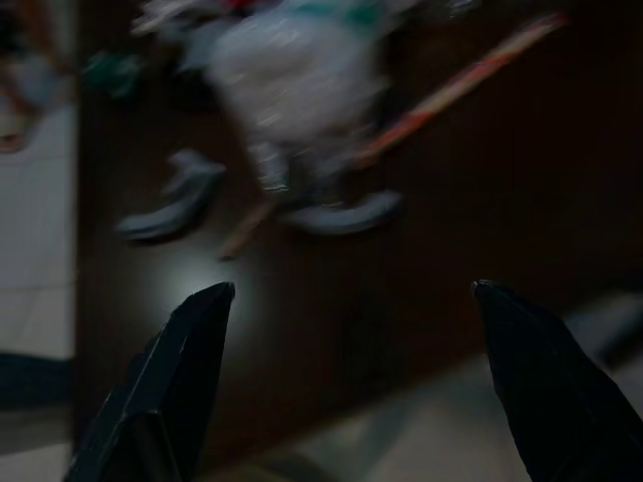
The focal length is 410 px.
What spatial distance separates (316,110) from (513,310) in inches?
6.55

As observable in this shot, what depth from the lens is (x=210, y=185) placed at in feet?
0.84

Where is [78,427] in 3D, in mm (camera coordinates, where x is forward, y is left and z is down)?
(168, 100, 79)

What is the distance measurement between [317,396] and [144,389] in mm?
107

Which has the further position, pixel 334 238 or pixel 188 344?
pixel 334 238

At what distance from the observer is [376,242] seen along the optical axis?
214 mm

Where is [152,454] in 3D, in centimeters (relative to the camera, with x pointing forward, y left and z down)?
(6.7, 2.8, 3.6)

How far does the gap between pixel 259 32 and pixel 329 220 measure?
0.11 metres

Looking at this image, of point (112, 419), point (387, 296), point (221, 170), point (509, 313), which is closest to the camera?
point (112, 419)

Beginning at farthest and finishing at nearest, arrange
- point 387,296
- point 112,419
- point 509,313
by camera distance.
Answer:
point 387,296, point 509,313, point 112,419

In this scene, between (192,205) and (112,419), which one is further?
(192,205)

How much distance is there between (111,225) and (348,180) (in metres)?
0.14

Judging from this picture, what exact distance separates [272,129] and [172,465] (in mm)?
192

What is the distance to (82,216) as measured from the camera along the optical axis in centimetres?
25.0

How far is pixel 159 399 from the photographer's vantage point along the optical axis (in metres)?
0.07

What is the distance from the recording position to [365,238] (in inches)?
8.50

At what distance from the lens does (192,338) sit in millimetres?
80

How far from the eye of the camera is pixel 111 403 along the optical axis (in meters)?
0.07

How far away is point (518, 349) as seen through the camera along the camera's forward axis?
0.285 ft

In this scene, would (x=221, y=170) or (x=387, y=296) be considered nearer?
(x=387, y=296)

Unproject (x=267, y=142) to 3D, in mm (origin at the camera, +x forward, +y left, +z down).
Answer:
(238, 31, -55)

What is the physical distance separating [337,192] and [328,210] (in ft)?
0.06

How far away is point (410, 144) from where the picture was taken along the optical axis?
0.27 metres
